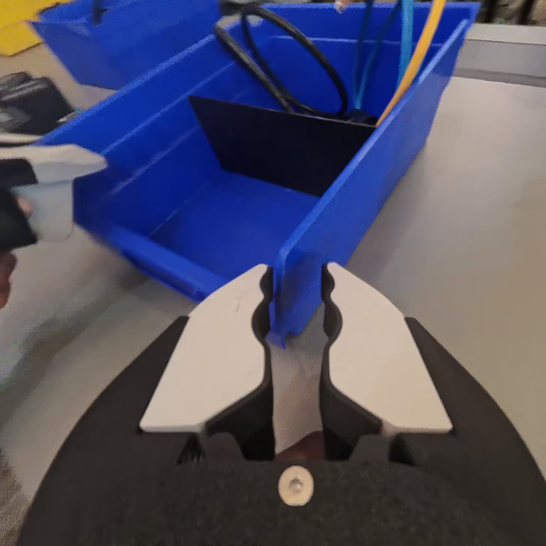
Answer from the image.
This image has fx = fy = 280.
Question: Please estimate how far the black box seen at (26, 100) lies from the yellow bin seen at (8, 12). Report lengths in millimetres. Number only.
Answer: 661

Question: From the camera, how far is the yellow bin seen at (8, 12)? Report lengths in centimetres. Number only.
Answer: 88.1

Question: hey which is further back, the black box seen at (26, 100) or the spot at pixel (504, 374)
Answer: black box seen at (26, 100)

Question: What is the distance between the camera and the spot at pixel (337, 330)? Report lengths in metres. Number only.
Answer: 0.088

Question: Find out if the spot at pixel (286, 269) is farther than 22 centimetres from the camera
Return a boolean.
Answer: False

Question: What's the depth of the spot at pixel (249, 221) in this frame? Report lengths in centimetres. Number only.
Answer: 27.5

